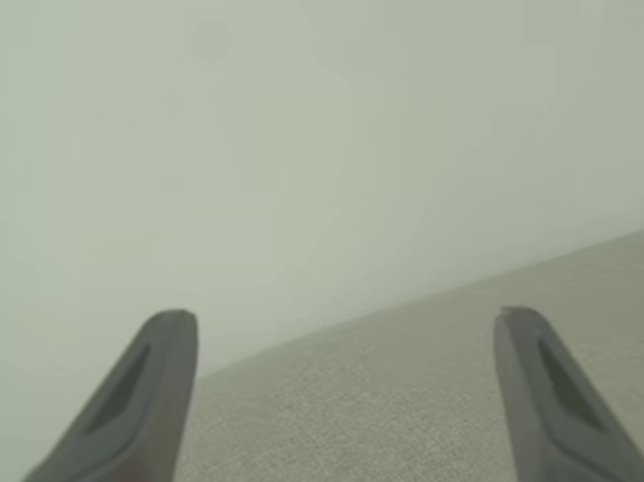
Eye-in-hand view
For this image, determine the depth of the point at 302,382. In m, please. Close to 0.419 m.
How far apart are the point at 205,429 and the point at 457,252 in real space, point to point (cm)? About 27.3 cm, straight-line.
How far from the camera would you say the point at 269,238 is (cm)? The camera is 52.4 cm from the point at 269,238.
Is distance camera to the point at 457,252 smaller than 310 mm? No
